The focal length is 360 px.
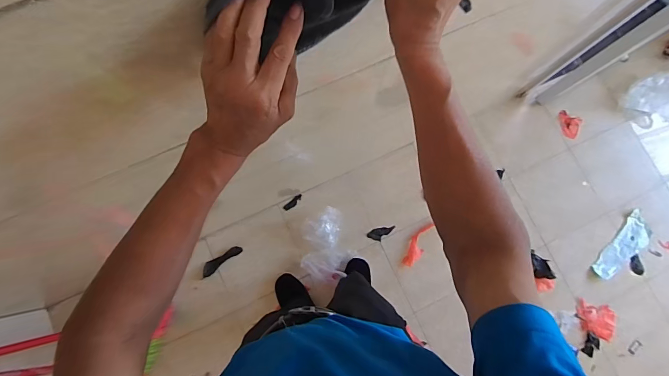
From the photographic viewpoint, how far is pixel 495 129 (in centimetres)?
140.8

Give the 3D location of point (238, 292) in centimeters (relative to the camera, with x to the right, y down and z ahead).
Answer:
(-32.0, 35.0, 119.2)

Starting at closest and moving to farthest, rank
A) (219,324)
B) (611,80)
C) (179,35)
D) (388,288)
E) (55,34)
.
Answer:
1. (55,34)
2. (179,35)
3. (219,324)
4. (388,288)
5. (611,80)

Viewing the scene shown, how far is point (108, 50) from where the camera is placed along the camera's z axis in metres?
0.291

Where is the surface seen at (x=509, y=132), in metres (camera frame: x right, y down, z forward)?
(0.688, -0.217, 1.402)

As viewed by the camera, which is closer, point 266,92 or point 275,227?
point 266,92

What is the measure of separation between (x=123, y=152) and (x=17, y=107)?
5.37 inches

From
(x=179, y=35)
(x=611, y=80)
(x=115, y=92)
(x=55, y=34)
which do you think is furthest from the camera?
(x=611, y=80)

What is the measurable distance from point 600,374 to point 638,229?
544mm

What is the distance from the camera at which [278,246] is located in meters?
1.250

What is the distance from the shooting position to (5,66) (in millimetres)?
259

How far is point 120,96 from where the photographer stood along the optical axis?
35.4 cm

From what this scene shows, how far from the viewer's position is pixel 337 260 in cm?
124.6

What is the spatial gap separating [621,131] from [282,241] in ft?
4.679

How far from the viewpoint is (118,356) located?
0.954ft

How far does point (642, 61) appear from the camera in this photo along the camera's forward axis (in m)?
1.454

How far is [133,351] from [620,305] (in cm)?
153.2

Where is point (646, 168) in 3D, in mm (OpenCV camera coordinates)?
(1206, -75, 1375)

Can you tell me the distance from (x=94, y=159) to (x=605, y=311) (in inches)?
60.72

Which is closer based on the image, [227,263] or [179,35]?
[179,35]

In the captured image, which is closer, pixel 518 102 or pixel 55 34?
pixel 55 34

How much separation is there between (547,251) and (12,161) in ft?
4.857

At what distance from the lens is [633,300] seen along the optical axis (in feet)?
4.140
